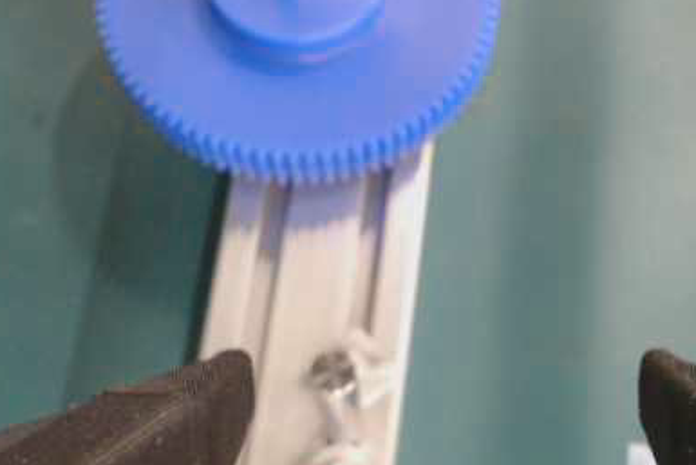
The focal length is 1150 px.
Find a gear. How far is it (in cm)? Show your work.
Location: (313, 78)
Endpoints: (103, 42), (494, 42)
Apparent size = 494 − 103 = 391 px
Real size ≈ 11.5 cm
Distance from the camera = focal length × real size ÷ apparent size = 1150 × 11.5 ÷ 391 = 33.8 cm
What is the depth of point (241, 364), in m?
0.161
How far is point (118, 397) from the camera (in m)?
0.135
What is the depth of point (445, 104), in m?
0.337
